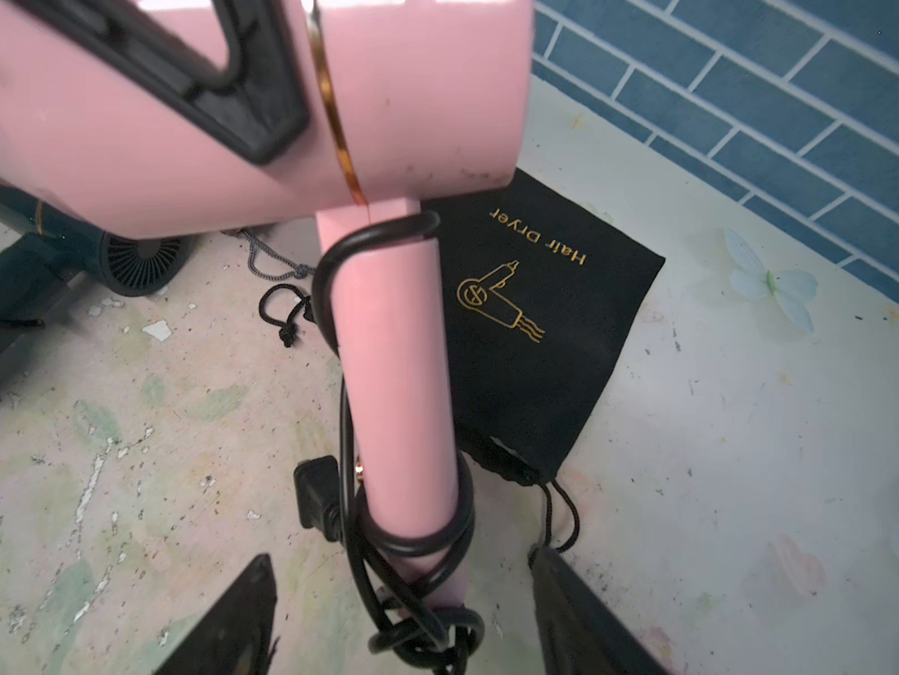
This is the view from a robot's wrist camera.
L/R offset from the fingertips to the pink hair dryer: Left by 49 mm
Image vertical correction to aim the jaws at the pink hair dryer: Up
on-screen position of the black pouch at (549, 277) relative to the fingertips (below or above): Above
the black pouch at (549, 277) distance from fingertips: 282 mm
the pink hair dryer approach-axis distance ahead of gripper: 28 mm
